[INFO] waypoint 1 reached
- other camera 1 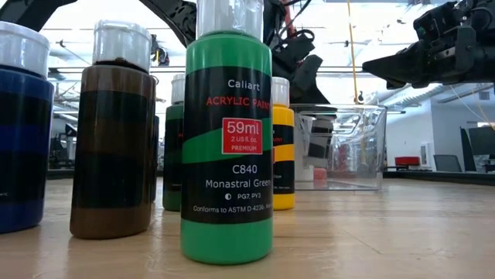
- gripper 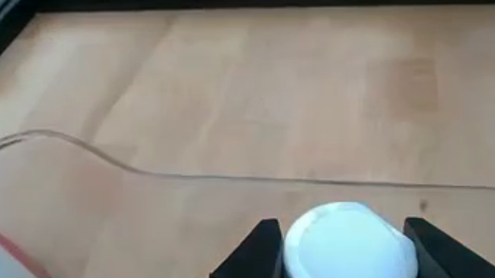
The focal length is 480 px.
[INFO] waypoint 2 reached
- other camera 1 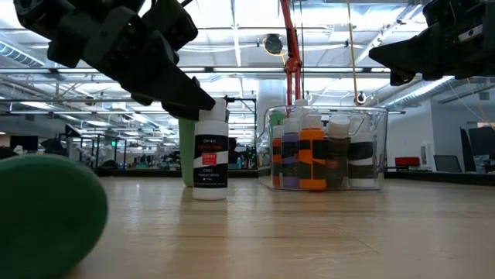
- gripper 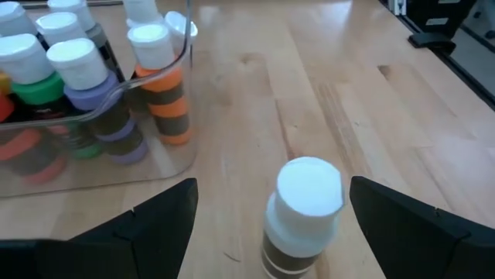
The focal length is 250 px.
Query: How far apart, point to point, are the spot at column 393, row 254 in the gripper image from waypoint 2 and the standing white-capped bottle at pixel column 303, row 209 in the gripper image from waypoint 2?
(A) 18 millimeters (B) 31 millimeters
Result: B
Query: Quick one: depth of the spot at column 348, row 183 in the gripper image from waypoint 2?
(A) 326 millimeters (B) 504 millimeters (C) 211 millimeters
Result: C
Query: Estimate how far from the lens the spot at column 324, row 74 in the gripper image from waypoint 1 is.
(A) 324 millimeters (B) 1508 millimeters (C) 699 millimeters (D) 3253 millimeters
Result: A
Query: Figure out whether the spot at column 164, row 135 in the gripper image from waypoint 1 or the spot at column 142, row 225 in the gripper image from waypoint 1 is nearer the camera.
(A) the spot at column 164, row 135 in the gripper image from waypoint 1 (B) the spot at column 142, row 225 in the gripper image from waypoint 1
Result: B
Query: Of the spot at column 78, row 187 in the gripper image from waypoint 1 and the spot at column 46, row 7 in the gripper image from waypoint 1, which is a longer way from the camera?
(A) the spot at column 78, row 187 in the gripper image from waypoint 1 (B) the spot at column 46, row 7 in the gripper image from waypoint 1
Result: B
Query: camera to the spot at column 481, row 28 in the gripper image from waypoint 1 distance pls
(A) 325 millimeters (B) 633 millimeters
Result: A
